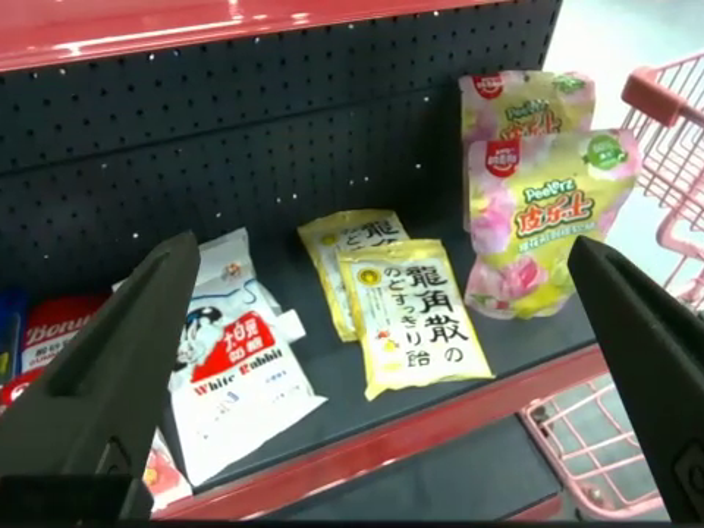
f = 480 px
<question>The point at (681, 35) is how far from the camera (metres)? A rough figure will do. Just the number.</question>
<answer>2.53</answer>
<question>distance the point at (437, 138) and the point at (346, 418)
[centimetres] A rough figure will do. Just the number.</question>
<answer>37</answer>
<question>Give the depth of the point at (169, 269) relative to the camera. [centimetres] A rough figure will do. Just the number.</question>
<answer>11</answer>
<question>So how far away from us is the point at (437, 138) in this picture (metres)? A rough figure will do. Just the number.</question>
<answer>0.62</answer>
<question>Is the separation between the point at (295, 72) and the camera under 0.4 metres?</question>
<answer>No.</answer>
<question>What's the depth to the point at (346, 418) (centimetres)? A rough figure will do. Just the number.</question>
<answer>46</answer>
